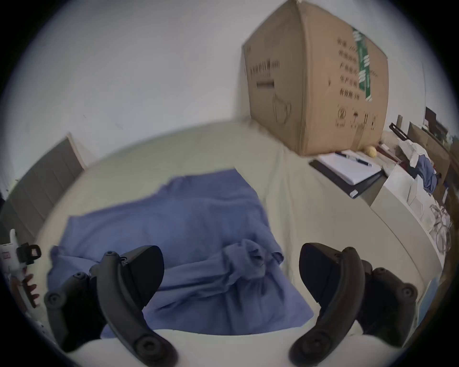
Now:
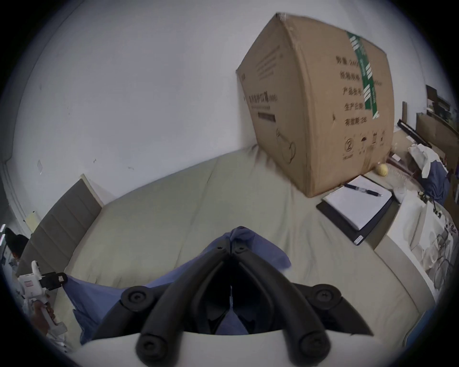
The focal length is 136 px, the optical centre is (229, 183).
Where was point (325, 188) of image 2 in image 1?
[317, 150]
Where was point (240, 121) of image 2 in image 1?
[237, 92]
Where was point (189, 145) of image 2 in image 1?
[182, 108]
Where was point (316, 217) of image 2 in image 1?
[309, 170]
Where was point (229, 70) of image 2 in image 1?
[236, 44]
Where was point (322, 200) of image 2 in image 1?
[314, 159]
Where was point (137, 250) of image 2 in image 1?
[112, 197]
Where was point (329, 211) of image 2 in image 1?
[322, 168]
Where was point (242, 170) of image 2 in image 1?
[234, 132]
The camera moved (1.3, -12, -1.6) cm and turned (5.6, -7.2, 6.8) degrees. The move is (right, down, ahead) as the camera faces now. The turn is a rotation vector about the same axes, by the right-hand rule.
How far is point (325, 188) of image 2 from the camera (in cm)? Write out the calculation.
In image 1: (317, 150)
Lens distortion: too large to triangulate
Depth by eye ~ 35.2 cm
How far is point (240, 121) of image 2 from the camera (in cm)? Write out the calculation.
In image 1: (237, 92)
Lens distortion: too large to triangulate
Depth by eye ~ 81.9 cm
